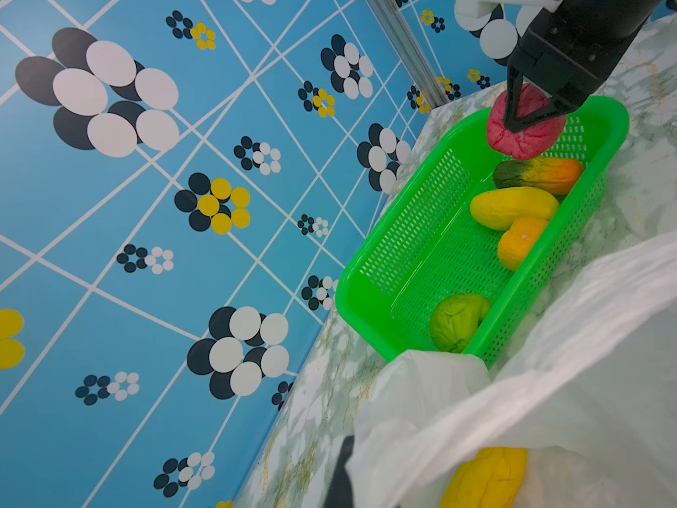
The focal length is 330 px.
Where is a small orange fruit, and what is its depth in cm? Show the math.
Position in the image: (521, 240)
Edge pixels: (502, 263), (534, 216)
Span in the image = √((534 − 502)² + (263 − 216)²) = 57 px
Physical span ≈ 6.4 cm
Distance = focal length × physical span / span in the image = 330 × 6.4 / 57 = 37.1 cm
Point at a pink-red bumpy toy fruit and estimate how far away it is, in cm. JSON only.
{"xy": [526, 133], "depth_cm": 32.3}
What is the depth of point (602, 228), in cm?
39.4
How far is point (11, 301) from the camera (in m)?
0.401
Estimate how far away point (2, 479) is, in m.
0.399
